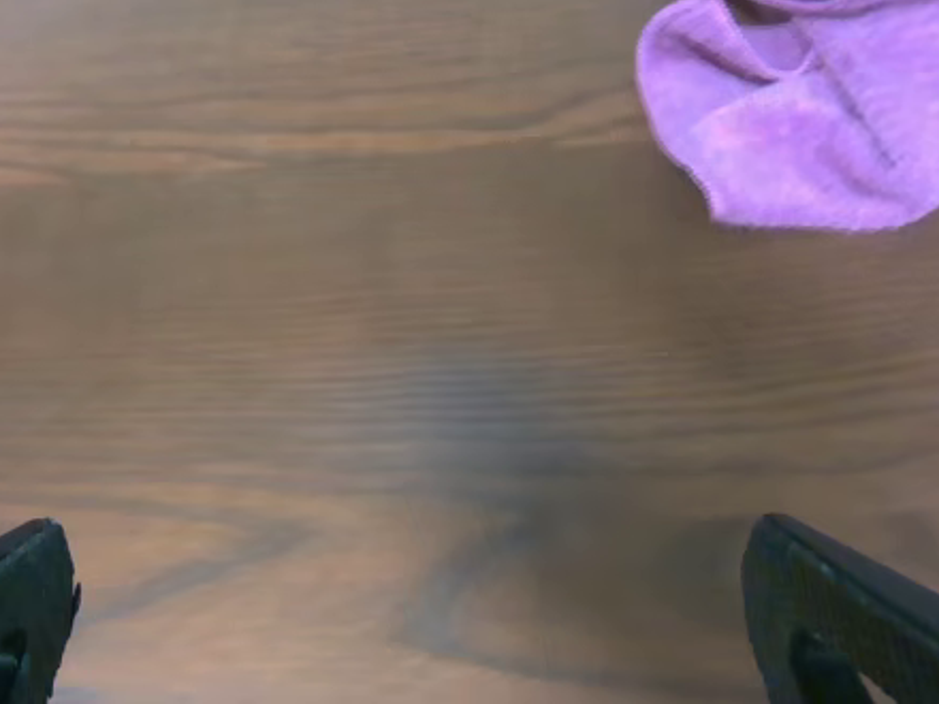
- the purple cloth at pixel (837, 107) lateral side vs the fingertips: Right.
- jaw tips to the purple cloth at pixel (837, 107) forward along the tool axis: 0.24 metres.
